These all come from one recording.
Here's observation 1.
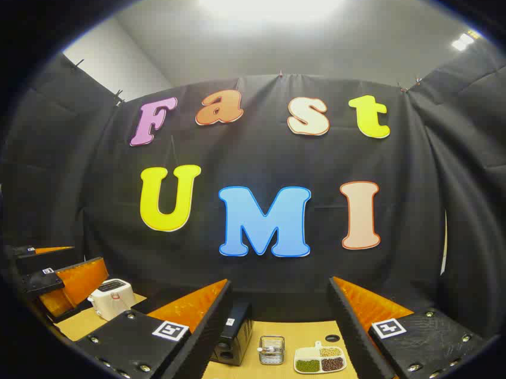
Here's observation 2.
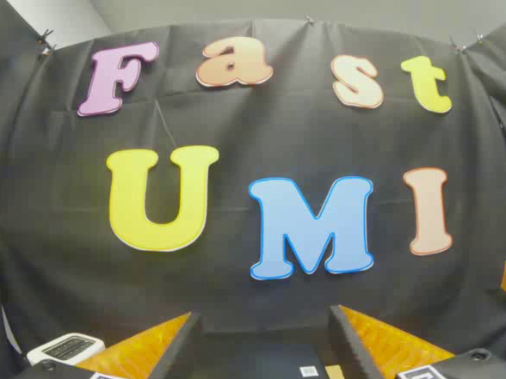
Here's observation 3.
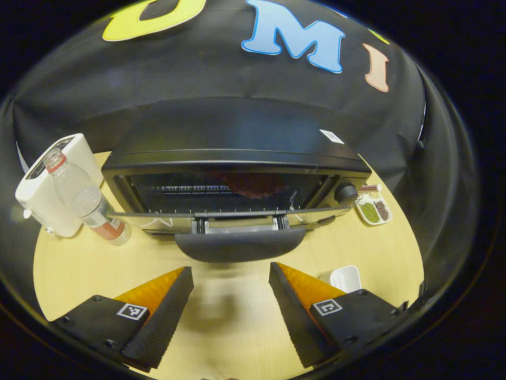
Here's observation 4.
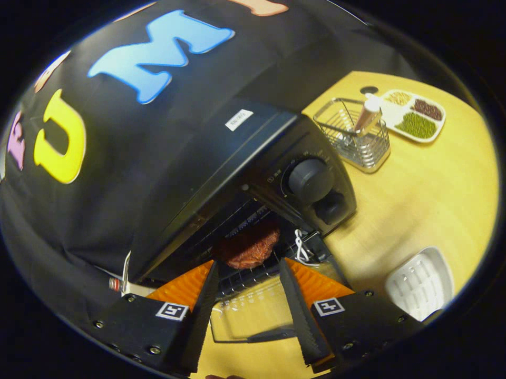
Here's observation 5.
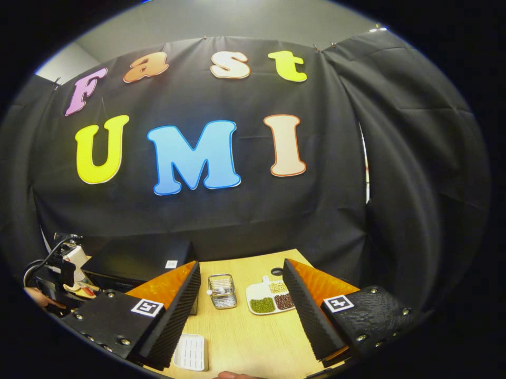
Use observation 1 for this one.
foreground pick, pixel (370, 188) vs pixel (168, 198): Pixel (370, 188).
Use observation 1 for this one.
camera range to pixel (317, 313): 57.0 centimeters.
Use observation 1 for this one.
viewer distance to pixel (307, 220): 66.6 centimeters.
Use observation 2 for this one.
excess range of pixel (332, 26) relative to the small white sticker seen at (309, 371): 47.1 centimeters.
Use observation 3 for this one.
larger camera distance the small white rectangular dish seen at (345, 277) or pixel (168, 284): The small white rectangular dish seen at (345, 277).
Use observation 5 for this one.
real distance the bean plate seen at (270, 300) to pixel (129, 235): 59.3 centimeters.
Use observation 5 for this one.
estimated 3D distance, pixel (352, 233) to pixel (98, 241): 119.0 centimeters.
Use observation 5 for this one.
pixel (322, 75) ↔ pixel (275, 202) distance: 82.0 centimeters.
